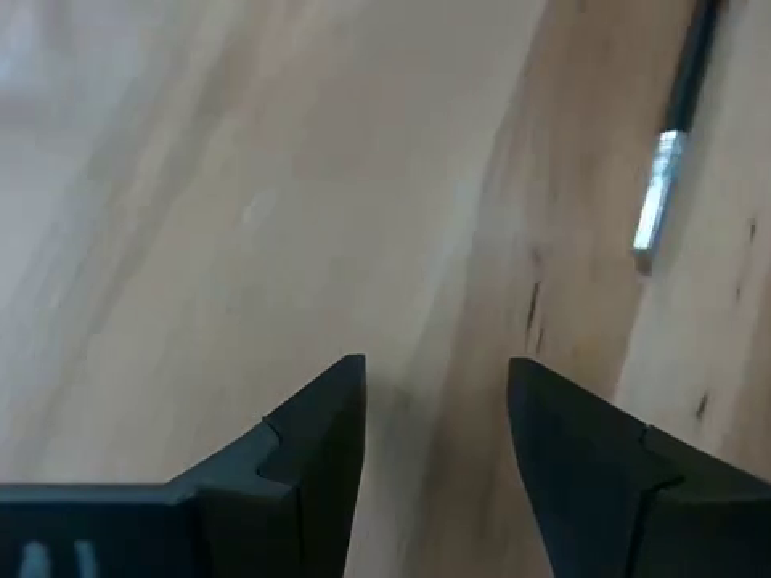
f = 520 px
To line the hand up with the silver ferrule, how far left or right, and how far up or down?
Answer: 5 centimeters right, then 4 centimeters up.
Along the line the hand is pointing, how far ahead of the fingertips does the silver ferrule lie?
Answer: 3 centimeters.
